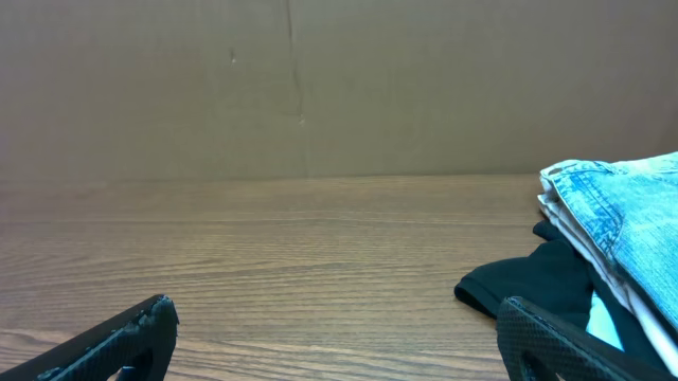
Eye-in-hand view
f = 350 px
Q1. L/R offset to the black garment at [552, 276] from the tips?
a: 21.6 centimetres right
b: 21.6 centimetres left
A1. a

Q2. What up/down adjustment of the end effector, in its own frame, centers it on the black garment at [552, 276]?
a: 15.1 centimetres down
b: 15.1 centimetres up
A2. a

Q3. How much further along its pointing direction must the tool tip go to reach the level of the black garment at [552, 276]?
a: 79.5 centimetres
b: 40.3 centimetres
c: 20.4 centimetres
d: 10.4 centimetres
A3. c

